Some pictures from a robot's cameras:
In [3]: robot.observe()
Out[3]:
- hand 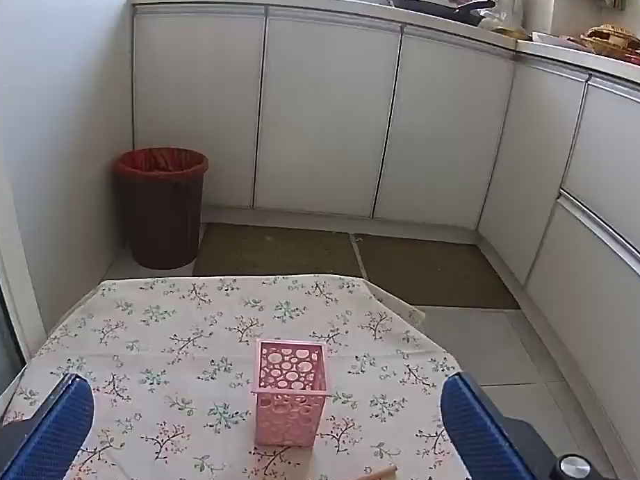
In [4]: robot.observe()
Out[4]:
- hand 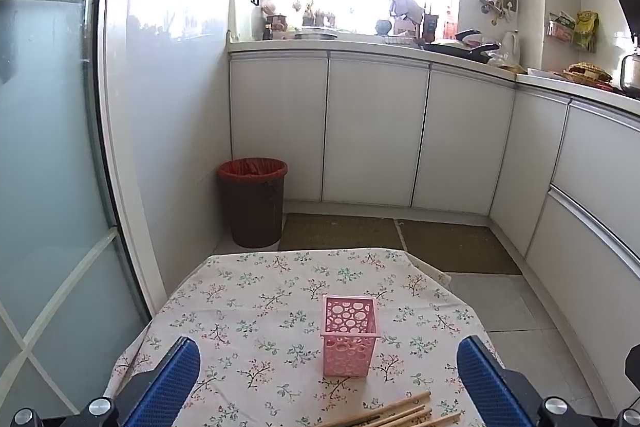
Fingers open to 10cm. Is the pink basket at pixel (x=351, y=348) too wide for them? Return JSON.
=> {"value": false}
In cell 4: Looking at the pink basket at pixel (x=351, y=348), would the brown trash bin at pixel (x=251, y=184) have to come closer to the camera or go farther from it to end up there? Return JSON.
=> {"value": "closer"}
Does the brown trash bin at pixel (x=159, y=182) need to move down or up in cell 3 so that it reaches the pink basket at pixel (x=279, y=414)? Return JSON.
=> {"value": "down"}
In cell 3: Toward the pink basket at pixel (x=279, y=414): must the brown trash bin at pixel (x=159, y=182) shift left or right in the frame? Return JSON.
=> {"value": "right"}
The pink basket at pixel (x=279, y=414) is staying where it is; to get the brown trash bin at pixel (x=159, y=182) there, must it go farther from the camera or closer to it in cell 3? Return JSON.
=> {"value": "closer"}
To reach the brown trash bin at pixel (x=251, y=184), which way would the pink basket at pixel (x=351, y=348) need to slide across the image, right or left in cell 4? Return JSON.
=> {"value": "left"}
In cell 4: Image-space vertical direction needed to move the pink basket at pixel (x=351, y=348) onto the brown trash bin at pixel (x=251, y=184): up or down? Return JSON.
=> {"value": "up"}
